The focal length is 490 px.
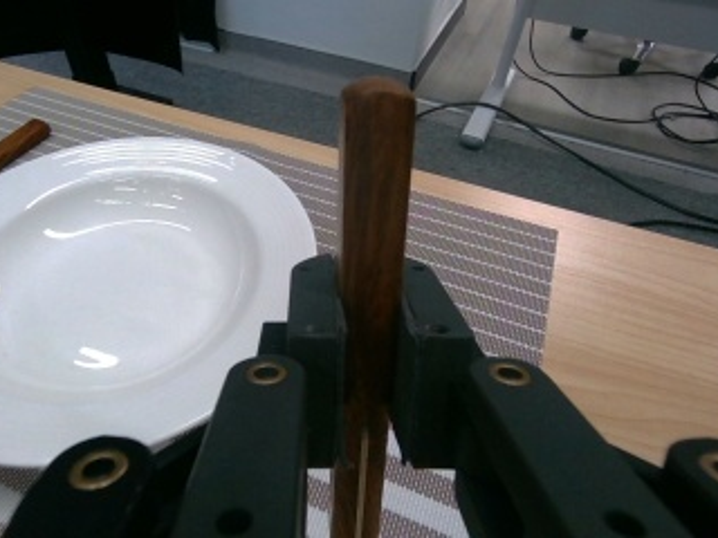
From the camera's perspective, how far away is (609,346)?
0.267 meters

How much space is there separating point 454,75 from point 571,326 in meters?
1.731

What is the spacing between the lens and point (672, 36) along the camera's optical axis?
1.412 m

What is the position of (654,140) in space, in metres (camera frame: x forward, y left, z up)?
(1.620, -0.926, 0.408)

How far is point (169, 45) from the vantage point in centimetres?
130.5

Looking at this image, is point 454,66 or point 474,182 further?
point 454,66

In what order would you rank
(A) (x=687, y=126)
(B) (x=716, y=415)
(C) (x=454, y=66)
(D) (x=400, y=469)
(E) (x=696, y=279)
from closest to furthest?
(D) (x=400, y=469)
(B) (x=716, y=415)
(E) (x=696, y=279)
(A) (x=687, y=126)
(C) (x=454, y=66)

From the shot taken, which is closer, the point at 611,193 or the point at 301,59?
the point at 611,193

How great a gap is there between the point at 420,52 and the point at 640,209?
844 mm

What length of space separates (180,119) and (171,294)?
19.2 centimetres

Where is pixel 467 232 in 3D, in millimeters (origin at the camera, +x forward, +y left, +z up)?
(318, -68, 24)

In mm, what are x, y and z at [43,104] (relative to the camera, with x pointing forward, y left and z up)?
(386, 265, 139)

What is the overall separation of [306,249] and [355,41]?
1.623 meters

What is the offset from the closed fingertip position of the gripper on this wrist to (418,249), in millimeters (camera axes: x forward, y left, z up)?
(190, -37, 18)

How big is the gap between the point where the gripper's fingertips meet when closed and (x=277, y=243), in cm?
15.4

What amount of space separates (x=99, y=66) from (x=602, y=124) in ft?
5.274

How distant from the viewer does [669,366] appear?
0.262m

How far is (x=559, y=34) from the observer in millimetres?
2134

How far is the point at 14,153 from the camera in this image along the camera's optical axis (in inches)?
13.02

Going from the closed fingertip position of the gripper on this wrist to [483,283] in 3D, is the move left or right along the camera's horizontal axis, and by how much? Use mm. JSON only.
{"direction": "right", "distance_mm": 72}

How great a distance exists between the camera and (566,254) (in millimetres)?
311

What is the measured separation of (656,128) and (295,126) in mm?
1174

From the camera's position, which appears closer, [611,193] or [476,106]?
[611,193]

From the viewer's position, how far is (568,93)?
5.885 feet

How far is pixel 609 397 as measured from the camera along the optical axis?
0.809 feet

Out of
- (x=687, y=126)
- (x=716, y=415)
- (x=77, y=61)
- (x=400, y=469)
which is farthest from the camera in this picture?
(x=687, y=126)

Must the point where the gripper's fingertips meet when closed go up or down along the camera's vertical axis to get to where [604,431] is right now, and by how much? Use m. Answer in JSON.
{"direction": "down", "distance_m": 0.069}
